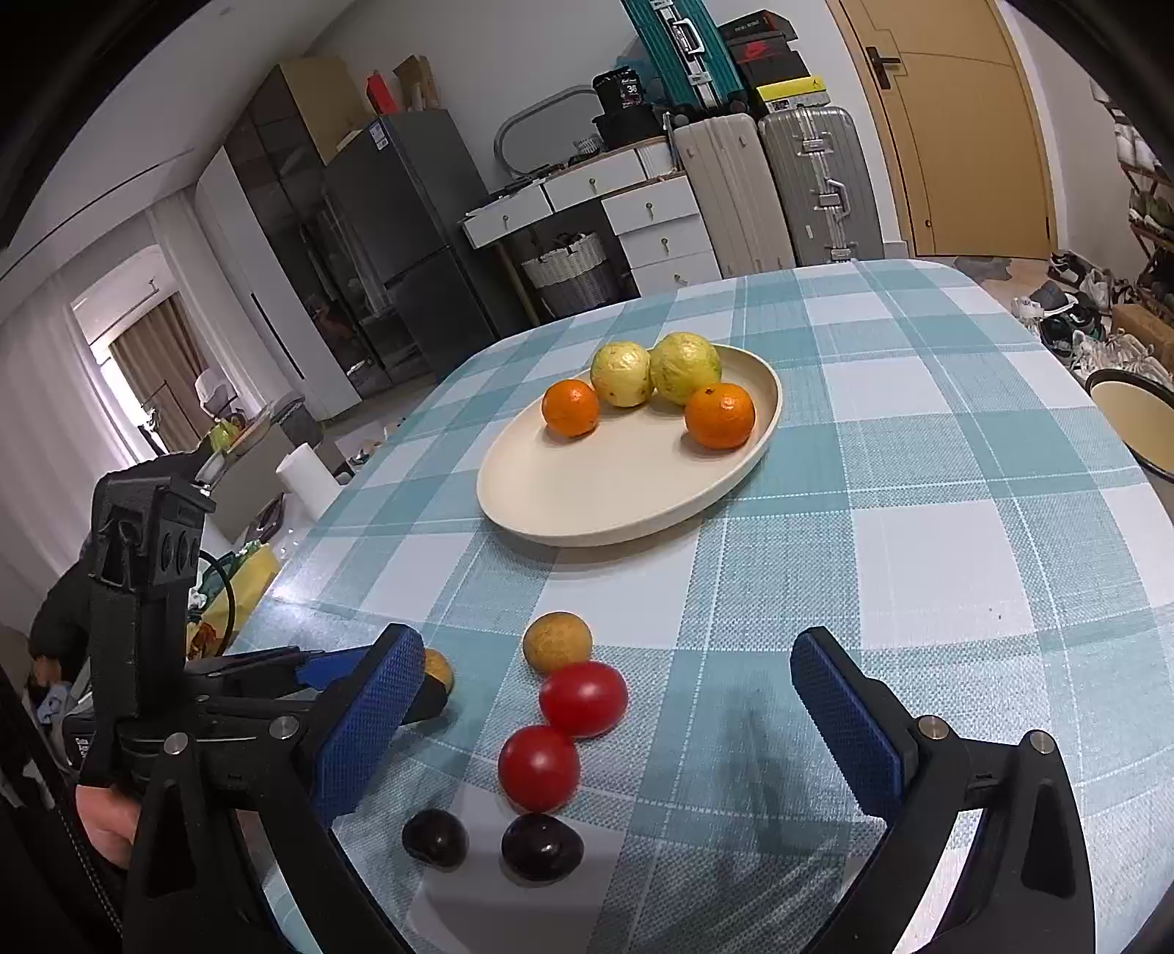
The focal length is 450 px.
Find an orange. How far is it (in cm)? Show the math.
Pixel: (719, 412)
Opposite edges: (684, 416), (755, 416)
Size in pixels = 755 − 684 = 71 px
True size ≈ 3.9 cm
Depth = focal length × true size / size in pixels = 450 × 3.9 / 71 = 24.7 cm
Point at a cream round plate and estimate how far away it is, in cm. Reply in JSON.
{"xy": [637, 475], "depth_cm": 26.4}
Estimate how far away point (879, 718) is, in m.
0.067
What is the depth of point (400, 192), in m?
1.486
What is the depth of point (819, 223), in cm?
121.5
